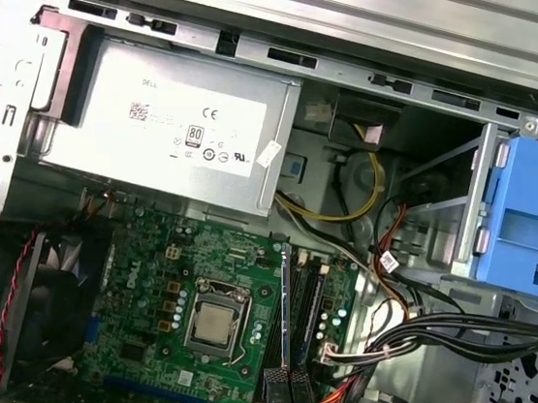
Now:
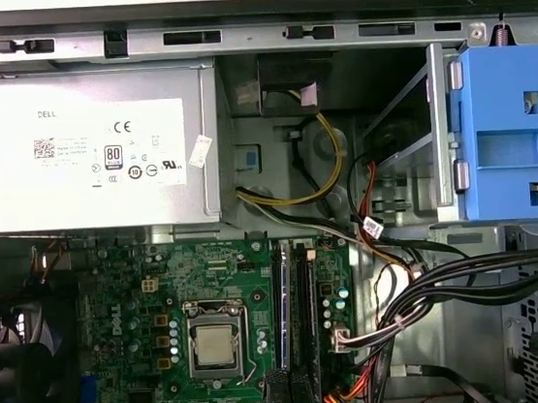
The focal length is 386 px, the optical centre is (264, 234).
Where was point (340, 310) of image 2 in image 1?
[334, 327]
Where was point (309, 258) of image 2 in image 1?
[322, 272]
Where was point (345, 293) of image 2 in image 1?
[344, 312]
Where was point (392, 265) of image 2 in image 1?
[392, 301]
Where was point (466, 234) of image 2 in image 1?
[467, 293]
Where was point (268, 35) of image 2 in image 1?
[355, 75]
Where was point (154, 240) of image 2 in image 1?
[188, 214]
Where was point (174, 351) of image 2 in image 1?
[176, 317]
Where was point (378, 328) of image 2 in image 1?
[365, 352]
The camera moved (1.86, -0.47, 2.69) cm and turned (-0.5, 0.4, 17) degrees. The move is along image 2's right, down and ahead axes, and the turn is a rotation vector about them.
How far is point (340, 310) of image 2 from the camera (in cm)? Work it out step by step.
Match in image 1: (334, 327)
Lens distortion: small
With the camera's turn undone = (334, 327) rotated by (0.5, -0.4, -17) degrees = (355, 299)
Parallax in x = 355 - 340 = 15 px
Pixels from centre = 355 - 264 = 91 px
Depth = (focal length × move right - pixels from centre × move ahead) / parallax = (386 × 1.86 - 91 × 2.69) / 15 = (717.96 - 244.79) / 15 = 473.17 / 15 = 31.5 cm
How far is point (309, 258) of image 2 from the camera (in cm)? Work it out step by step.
Match in image 1: (322, 272)
Lens distortion: small
With the camera's turn undone = (322, 272) rotated by (0.5, -0.4, -17) degrees = (327, 250)
Parallax in x = 327 - 309 = 18 px
Pixels from centre = 327 - 264 = 63 px
Depth = (focal length × move right - pixels from centre × move ahead) / parallax = (386 × 1.86 - 63 × 2.69) / 18 = (717.96 - 169.47) / 18 = 548.49 / 18 = 30.5 cm
